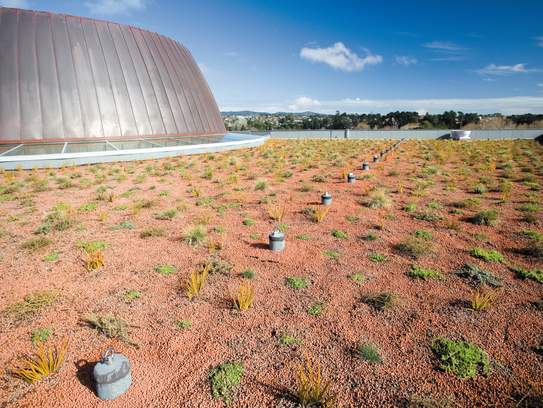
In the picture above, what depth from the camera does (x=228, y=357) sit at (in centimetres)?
330

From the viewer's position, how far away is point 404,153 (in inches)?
833

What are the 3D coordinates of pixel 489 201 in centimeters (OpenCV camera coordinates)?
(687, -9, 866)

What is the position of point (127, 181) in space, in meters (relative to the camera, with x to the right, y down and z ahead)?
(-6.05, -0.93, 12.19)

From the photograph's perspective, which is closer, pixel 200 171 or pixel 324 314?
pixel 324 314

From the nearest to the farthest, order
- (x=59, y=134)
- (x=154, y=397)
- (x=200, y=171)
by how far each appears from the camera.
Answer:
(x=154, y=397)
(x=200, y=171)
(x=59, y=134)

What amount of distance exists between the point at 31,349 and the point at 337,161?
14.8 m

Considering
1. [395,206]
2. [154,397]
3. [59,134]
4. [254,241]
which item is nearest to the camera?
[154,397]

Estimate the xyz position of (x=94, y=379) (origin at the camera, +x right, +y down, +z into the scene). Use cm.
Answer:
(-178, 176, 292)

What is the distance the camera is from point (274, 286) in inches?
183

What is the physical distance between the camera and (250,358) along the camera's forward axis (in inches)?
129

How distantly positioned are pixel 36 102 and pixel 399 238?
20371 millimetres

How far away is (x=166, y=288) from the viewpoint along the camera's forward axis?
4.68 meters

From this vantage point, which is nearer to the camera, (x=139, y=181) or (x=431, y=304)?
(x=431, y=304)

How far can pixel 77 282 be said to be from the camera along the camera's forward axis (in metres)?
4.84

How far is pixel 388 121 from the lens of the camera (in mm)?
68711

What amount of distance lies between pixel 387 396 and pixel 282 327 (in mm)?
1425

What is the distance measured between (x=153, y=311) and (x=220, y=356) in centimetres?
139

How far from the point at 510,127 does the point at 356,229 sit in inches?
2030

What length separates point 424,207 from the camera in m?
8.32

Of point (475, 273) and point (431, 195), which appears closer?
point (475, 273)

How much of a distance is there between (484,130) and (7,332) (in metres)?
43.6

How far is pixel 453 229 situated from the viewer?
21.7 ft
